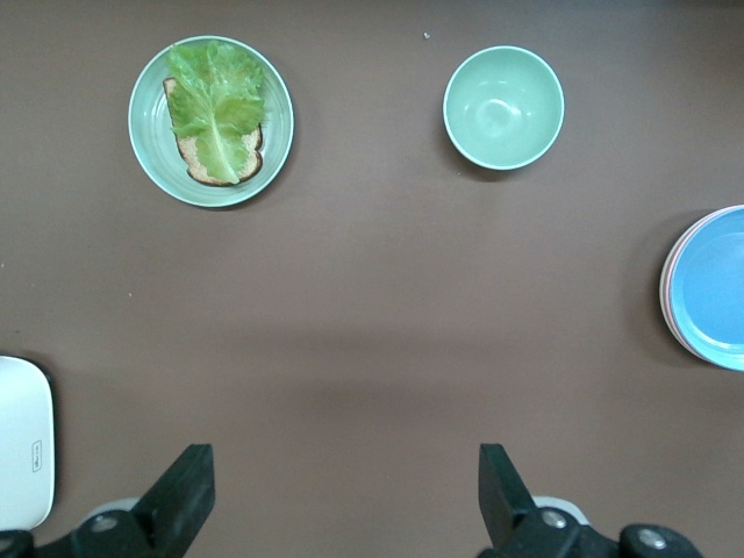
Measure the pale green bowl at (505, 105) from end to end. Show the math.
True span: about 13.7 cm
Endpoints: (503, 45), (503, 169)
Apparent span = 169 - 45 = 124 px
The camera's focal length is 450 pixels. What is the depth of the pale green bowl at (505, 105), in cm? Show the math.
Depth = focal length * true span / apparent span = 450 * 13.7 / 124 = 49.7 cm
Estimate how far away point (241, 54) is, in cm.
52.9
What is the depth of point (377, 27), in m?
0.543
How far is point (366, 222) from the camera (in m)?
0.564
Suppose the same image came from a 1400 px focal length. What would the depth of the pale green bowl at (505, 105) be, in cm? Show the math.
Depth = focal length * true span / apparent span = 1400 * 13.7 / 124 = 154.7 cm
